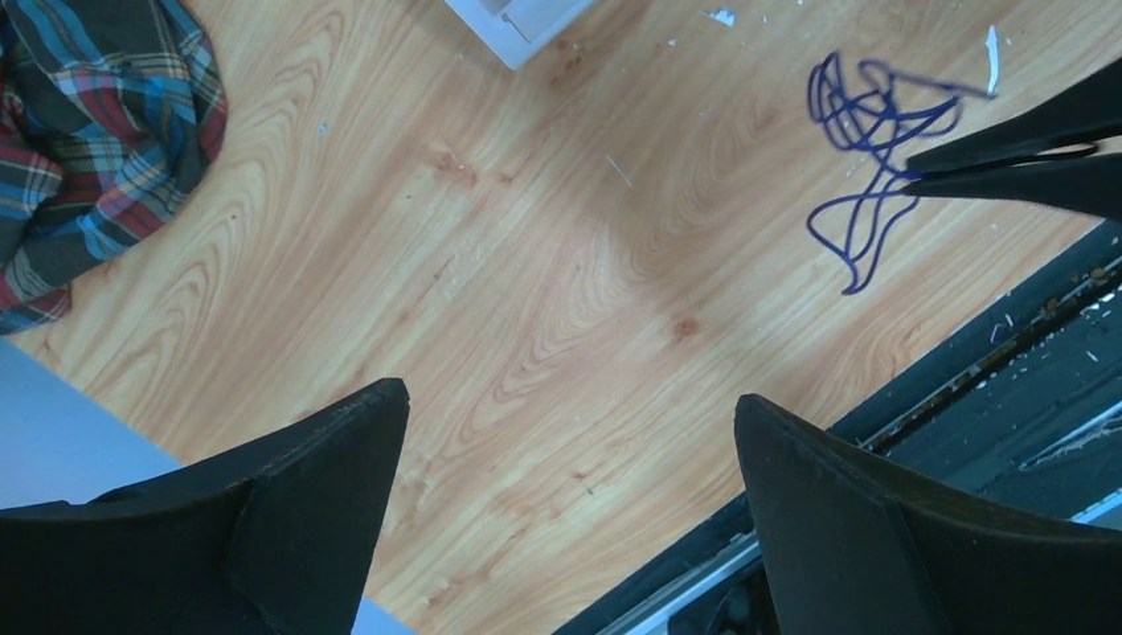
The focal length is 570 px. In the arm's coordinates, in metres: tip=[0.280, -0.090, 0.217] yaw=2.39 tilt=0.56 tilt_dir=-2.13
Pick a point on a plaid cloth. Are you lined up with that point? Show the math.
Plaid cloth: pixel (110, 85)
Going straight down, the gripper lands at: (613, 245)
Gap right in the image ≈ -0.274 m
Gap up in the image ≈ 0.084 m
Image right, in the arm's axes = (cos(yaw), sin(yaw)) = (cos(2.39), sin(2.39)) = (-0.731, 0.683)
Image up, in the arm's axes = (-sin(yaw), cos(yaw)) = (-0.683, -0.731)
Move = gap right × image right + gap up × image up = -0.274 × (-0.731, 0.683) + 0.084 × (-0.683, -0.731) = (0.143, -0.249) m
New position = tip + move = (0.280, -0.090) + (0.143, -0.249) = (0.423, -0.339) m
Length of the move = √(0.143² + (-0.249)²) = 0.287 m
Lined up (within 0.02 m)? 0.287 ≥ 0.02, so no
